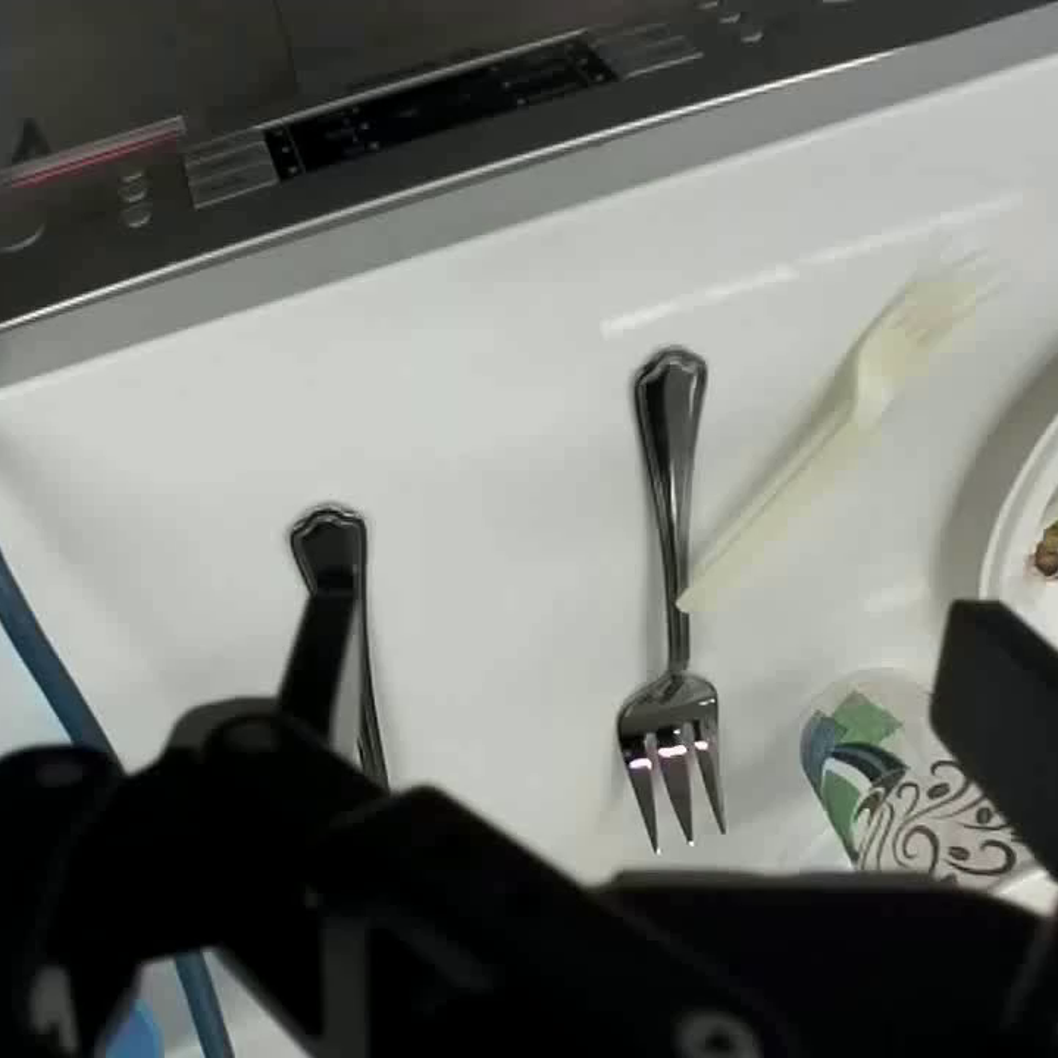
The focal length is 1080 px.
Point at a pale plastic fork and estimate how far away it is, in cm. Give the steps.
Position in the image: (895, 350)
Opposite edges: (683, 608), (974, 254)
Size in pixels = √((974 − 683)² + (608 − 254)²) = 458 px
Real size ≈ 15.2 cm
Depth = focal length × real size / size in pixels = 1080 × 15.2 / 458 = 35.8 cm
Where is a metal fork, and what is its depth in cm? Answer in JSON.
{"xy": [673, 703], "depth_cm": 42.9}
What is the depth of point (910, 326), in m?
0.357
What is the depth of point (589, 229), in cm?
31.3
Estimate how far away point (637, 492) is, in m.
0.369
